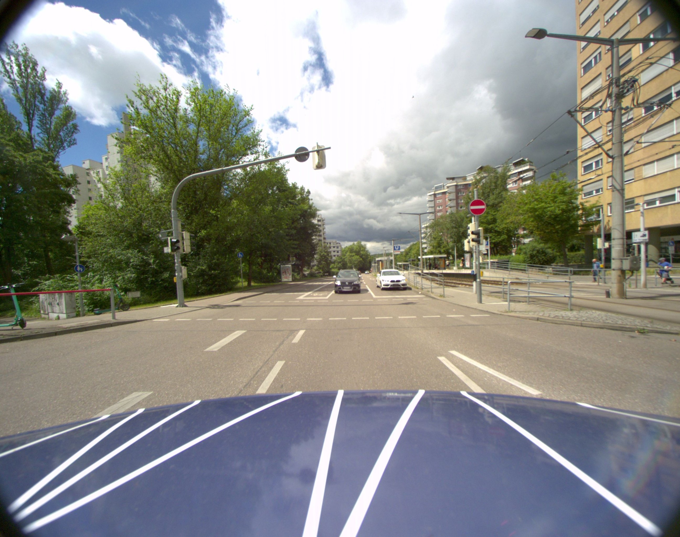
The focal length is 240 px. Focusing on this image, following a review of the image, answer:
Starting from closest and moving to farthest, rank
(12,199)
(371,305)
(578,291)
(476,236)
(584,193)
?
(371,305), (578,291), (12,199), (584,193), (476,236)

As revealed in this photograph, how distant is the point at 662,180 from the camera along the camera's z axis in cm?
2031

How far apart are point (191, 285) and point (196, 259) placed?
1798 mm

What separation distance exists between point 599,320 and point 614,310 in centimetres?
290

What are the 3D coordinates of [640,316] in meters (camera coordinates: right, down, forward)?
(8.46, 1.28, 6.76)

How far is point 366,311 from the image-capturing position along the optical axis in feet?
29.5

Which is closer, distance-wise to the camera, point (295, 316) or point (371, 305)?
point (295, 316)

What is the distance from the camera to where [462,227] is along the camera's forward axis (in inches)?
2495

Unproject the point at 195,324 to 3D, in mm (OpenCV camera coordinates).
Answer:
(-4576, 1668, 7463)

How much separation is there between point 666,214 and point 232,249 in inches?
1441

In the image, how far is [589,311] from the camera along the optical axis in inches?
303

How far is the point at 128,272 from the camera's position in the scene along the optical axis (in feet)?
49.7

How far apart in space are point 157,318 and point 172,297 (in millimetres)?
9551

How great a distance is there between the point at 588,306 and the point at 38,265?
127 feet

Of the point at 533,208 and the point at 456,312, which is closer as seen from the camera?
the point at 456,312

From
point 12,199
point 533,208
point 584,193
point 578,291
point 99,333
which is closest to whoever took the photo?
point 99,333

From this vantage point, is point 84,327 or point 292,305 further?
point 292,305

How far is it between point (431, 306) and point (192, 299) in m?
14.1

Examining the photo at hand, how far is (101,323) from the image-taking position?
7.60 m

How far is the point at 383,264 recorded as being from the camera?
43.0 meters

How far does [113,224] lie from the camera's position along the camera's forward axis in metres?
15.2

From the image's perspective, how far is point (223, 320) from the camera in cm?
790

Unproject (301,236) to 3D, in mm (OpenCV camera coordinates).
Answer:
(-5560, -4807, 33389)
